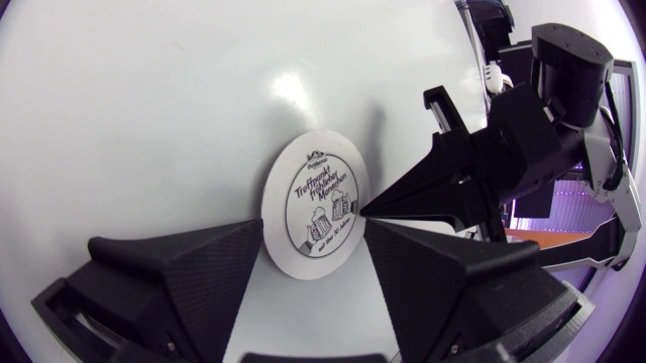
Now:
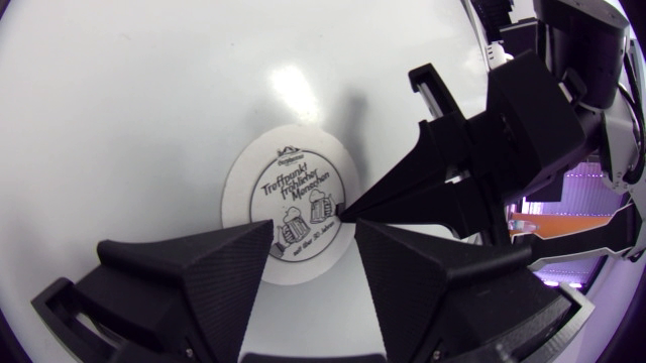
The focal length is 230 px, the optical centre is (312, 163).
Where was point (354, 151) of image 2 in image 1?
[369, 158]
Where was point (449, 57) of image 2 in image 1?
[449, 76]
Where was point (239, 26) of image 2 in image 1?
[277, 35]
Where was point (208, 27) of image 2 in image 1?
[250, 33]
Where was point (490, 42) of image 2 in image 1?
[487, 62]
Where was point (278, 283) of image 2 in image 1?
[301, 278]
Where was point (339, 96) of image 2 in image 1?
[359, 107]
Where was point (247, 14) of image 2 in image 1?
[284, 24]
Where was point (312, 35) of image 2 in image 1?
[338, 50]
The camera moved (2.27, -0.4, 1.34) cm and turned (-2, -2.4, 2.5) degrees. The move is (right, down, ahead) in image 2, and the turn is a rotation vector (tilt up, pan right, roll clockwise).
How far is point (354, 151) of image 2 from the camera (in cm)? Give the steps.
Same point in image 1: (369, 158)
Lens distortion: small
Corrected for the turn = (369, 158) rotated by (2, 2.4, -2.5) degrees = (379, 147)
Disparity in x = 379 − 354 = 25 px
Pixels from centre = 379 − 312 = 67 px
Depth = (focal length × move right − pixels from centre × move ahead) ÷ disparity = (230 × 2.27 − 67 × 1.34) ÷ 25 = (522.1 − 89.78) ÷ 25 = 432.32 ÷ 25 = 17.3 cm
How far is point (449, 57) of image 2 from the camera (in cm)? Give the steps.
Same point in image 1: (449, 76)
Lens distortion: too large to triangulate
Depth by eye ≈ 32.3 cm
